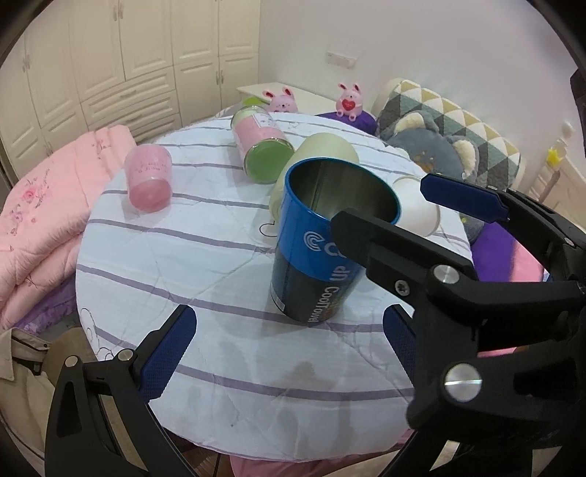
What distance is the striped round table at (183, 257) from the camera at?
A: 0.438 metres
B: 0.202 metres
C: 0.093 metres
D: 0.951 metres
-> B
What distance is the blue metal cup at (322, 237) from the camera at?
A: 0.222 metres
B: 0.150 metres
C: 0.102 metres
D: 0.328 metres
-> C
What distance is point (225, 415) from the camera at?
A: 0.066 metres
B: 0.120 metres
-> B
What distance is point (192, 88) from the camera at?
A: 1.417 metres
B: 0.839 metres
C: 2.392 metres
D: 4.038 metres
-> A
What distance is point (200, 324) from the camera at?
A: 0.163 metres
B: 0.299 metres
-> A
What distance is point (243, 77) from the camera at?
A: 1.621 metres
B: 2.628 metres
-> A
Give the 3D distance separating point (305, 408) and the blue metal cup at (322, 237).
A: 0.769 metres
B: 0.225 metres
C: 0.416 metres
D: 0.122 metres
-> D
